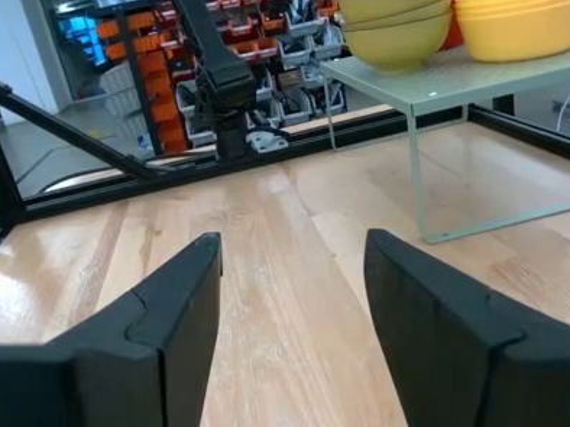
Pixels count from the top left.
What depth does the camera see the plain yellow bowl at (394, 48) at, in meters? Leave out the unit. 0.478
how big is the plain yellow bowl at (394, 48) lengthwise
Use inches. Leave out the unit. 3.6
